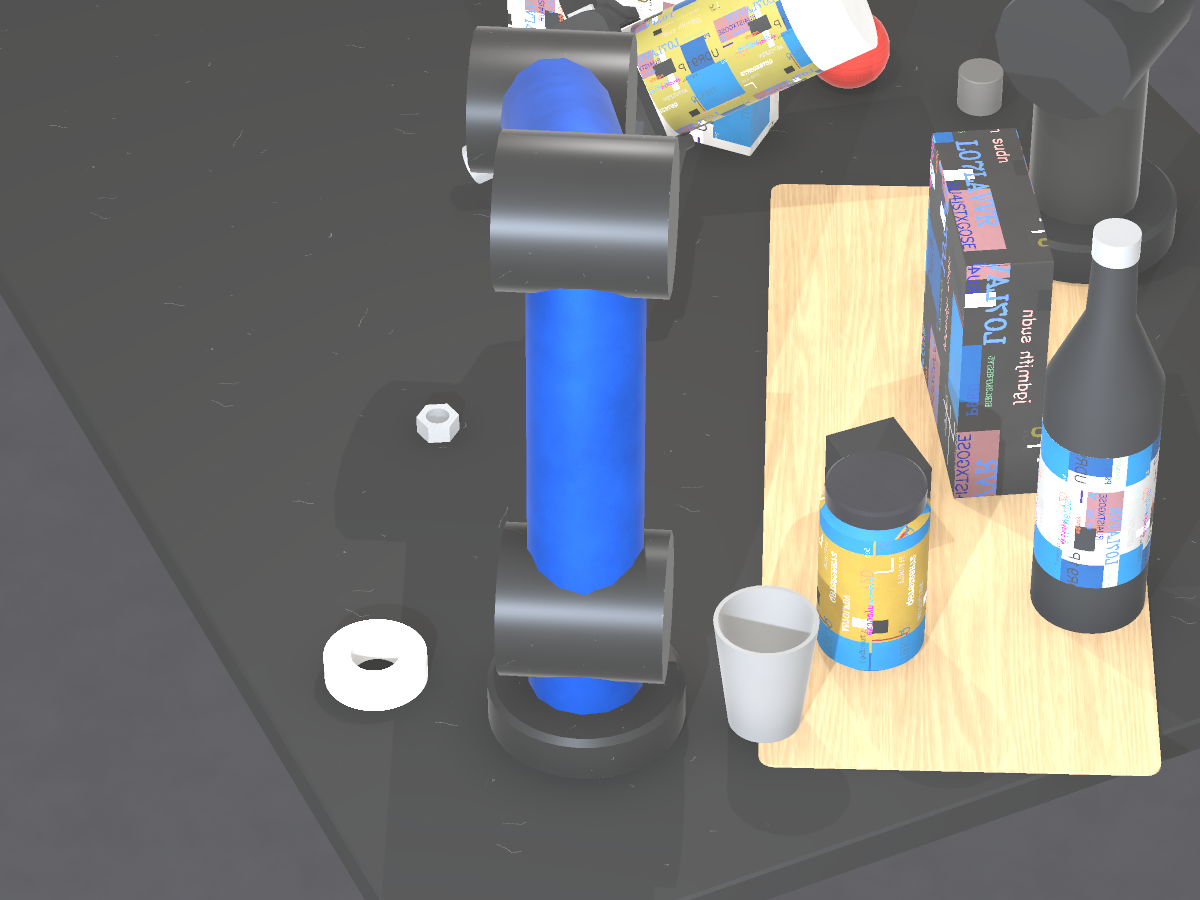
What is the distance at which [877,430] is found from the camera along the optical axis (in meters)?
2.973

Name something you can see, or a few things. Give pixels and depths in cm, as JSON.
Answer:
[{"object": "jar", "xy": [873, 560], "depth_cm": 279.1}]

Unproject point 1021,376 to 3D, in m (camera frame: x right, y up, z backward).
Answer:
(0.281, 0.049, -2.929)

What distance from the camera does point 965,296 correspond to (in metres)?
2.881

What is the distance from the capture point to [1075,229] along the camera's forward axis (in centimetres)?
316.8

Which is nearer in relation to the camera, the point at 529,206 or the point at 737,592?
the point at 529,206

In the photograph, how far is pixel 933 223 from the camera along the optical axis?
9.848 feet

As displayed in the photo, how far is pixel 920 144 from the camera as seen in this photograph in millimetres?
3313

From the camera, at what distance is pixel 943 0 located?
3.461 metres

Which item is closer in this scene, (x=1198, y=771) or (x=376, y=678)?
(x=376, y=678)

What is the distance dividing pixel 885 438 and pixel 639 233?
0.442 metres

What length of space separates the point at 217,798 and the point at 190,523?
0.947 meters

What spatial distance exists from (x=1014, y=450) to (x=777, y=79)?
352mm

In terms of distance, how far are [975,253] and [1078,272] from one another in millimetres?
305

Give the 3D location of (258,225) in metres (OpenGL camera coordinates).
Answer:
(-0.252, 0.166, -3.242)

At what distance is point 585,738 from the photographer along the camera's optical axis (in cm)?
276.7

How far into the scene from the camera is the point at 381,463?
3.030m

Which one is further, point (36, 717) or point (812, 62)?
point (36, 717)
